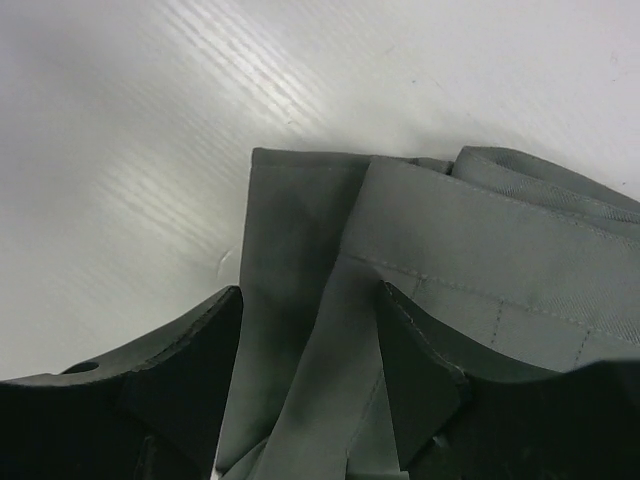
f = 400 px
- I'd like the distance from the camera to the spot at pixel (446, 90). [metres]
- 0.179 metres
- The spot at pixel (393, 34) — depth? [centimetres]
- 17.2 centimetres
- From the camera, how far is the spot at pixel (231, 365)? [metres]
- 0.132 metres
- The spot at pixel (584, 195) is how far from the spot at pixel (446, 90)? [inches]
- 3.0 inches
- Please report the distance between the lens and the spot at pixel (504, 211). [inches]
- 6.3 inches
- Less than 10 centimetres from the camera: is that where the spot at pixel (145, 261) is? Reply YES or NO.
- NO
